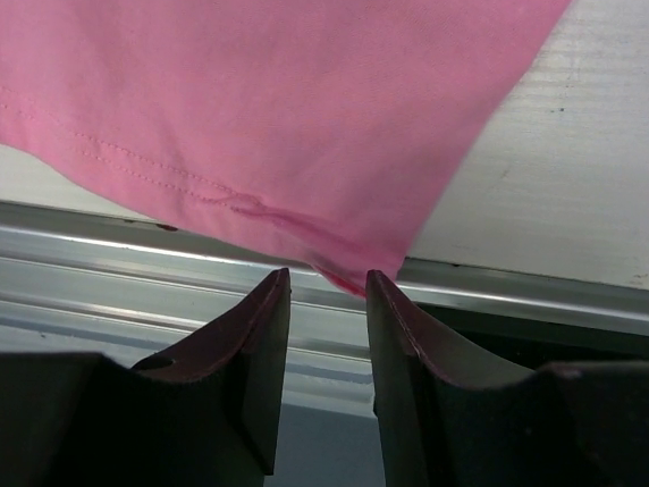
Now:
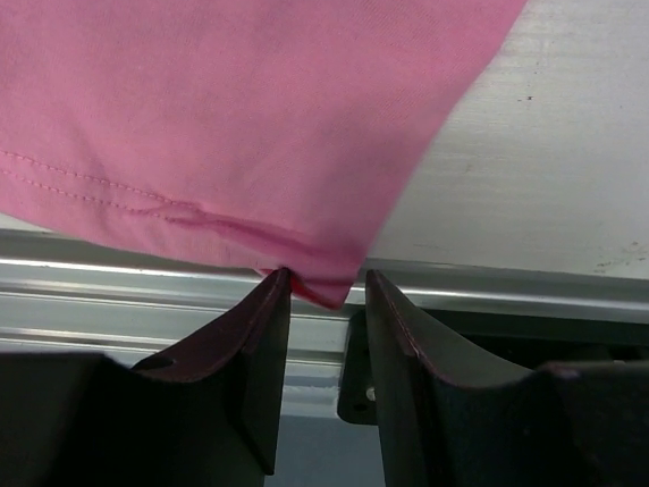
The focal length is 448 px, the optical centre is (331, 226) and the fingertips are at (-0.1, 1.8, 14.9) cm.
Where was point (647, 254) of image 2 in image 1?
out of view
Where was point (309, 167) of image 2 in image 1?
[357, 167]
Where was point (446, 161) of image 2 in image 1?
[483, 166]
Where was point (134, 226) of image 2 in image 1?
[204, 213]
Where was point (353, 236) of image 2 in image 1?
[394, 234]
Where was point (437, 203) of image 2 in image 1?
[474, 206]
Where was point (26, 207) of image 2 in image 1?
[119, 191]
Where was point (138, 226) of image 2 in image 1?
[208, 213]
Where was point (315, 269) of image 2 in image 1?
[358, 265]
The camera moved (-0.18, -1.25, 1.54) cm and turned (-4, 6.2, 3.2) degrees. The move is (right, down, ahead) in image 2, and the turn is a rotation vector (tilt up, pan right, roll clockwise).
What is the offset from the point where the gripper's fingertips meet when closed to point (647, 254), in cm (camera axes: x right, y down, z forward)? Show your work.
In image 1: out of view, so can't triangulate
Depth by eye: about 15.1 cm
Right of the camera: about 10.8 cm
Down from the camera: about 1.0 cm
From the fingertips = (right, down, depth) - fingertips = (10.8, 1.0, 15.1) - (-0.1, 1.8, 14.9) = (10.9, -0.8, 0.2) cm
If I closed now, would that point be between the fingertips? no
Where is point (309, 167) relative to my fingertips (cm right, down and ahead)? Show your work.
In image 1: (357, 167)
Lens distortion: small
Corrected for the turn = (357, 167) rotated by (4, -6.2, -3.2) degrees = (304, 135)
Shift in y = 135 - 167 = -32 px
Pixels from centre = 135 - 226 = -91 px
Depth = (focal length * move down - pixels from centre * move ahead) / shift = (448 * (-1.25) - (-91) * 1.54) / (-32) = (-560 - (-140.14)) / (-32) = -419.86 / (-32) = 13.1 cm
Right of the camera = (x - centre x) * depth / focal length = (309 - 331) * 13.1 / 448 = -0.6 cm
Down from the camera = (y - centre y) * depth / focal length = (167 - 226) * 13.1 / 448 = -1.7 cm
From the fingertips = (right, down, depth) - fingertips = (-0.6, -1.7, 13.1) - (-0.1, 1.8, 14.9) = (-0.5, -3.5, -1.8) cm
If I closed now, would that point be between the fingertips? no
